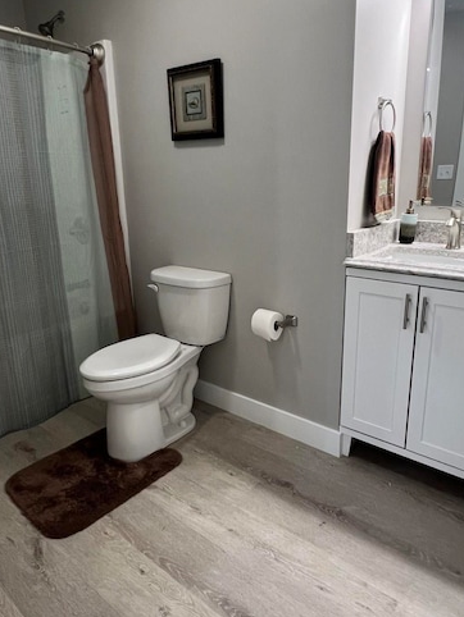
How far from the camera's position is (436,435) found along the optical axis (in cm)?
165

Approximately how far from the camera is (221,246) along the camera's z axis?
2.08m

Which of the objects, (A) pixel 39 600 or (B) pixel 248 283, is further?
(B) pixel 248 283

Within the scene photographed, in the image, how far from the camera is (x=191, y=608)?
132 centimetres

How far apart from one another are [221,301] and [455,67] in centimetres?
144

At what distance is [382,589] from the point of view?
1366mm

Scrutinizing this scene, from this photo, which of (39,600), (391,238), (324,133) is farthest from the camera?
(391,238)

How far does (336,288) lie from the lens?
5.79ft

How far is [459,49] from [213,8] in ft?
3.44

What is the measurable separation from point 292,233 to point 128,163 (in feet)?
3.57

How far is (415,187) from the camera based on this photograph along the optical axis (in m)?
1.99

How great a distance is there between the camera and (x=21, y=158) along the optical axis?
6.60 feet

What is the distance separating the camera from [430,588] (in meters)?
1.37

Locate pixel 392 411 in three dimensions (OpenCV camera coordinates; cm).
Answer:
(63, 39, 174)

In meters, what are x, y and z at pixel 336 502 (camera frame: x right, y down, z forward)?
(0.39, 0.72, 1.70)

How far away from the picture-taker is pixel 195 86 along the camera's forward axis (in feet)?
6.30

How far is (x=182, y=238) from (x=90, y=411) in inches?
40.9

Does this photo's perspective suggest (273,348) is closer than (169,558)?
No

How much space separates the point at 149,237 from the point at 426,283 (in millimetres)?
1465

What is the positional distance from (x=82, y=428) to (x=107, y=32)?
80.1 inches

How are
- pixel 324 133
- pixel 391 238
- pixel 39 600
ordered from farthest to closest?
pixel 391 238 > pixel 324 133 > pixel 39 600

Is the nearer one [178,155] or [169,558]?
[169,558]

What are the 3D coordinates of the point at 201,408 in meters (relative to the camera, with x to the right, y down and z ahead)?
(-0.16, 0.52, 2.36)
